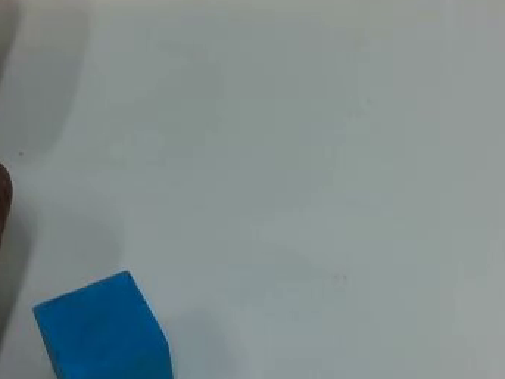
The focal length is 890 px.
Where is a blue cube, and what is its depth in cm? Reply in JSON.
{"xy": [105, 350], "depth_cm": 40.7}
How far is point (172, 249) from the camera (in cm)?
51.0
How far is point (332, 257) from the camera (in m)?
0.505
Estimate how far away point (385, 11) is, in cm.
65.3
